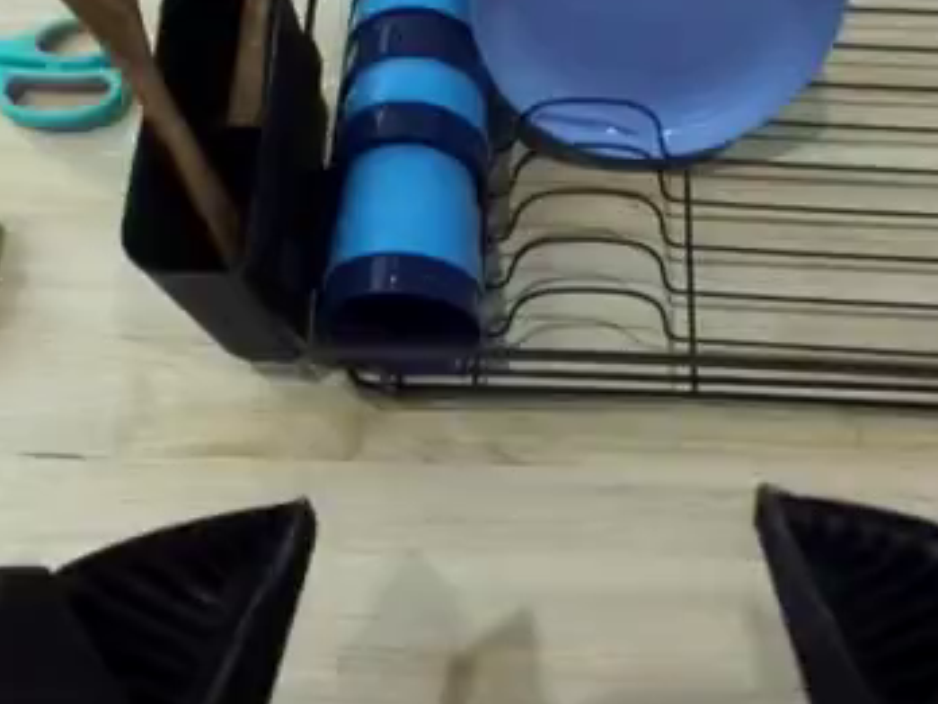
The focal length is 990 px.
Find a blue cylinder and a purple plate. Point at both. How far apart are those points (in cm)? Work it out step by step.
Blue cylinder: pixel (405, 157), depth ≈ 45.3 cm
Purple plate: pixel (659, 39), depth ≈ 49.4 cm
Difference across the image ≈ 14.1 cm
Depth difference = 49.4 - 45.3 = 4.1 cm
Distance = √(difference across the image² + depth difference²) = √(14.1² + 4.1²) = 14.7 cm
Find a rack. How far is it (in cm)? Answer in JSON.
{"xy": [834, 254], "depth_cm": 53.9}
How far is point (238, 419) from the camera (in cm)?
50.3
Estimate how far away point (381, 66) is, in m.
0.466
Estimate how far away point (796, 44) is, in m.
0.486
